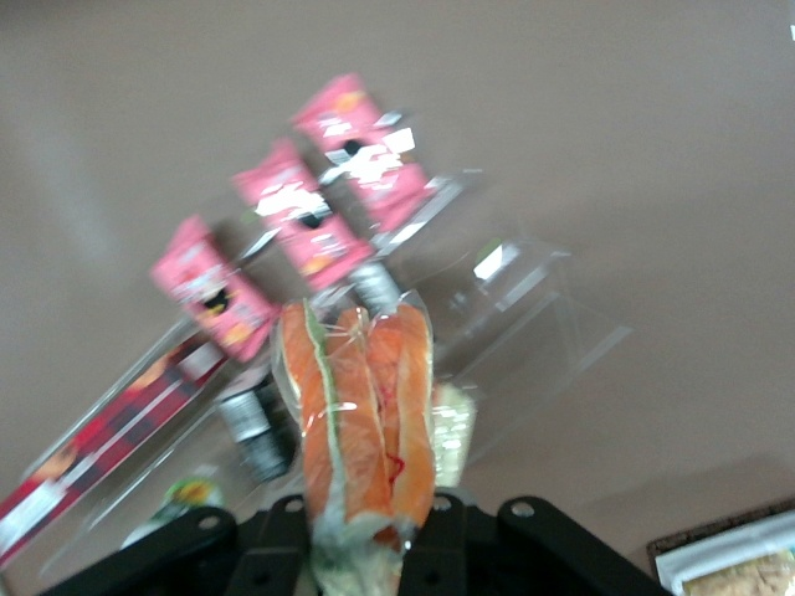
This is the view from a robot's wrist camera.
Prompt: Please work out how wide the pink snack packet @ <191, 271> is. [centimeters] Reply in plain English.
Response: A grasp on the pink snack packet @ <191, 271> requires a jaw opening of about 5.5 cm.

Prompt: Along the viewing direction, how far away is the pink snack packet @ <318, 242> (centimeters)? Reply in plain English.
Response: Seen from the camera, the pink snack packet @ <318, 242> lies at a depth of 40.6 cm.

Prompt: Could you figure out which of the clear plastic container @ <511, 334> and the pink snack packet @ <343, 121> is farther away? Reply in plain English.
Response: From the camera's viewpoint, the farther of the clear plastic container @ <511, 334> and the pink snack packet @ <343, 121> is the clear plastic container.

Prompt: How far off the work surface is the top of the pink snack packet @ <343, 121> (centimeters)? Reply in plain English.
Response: Measured up from the work surface, the highest point of the pink snack packet @ <343, 121> is at 7.0 cm.

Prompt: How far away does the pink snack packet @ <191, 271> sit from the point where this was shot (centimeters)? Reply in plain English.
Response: The depth of the pink snack packet @ <191, 271> is 40.8 cm.

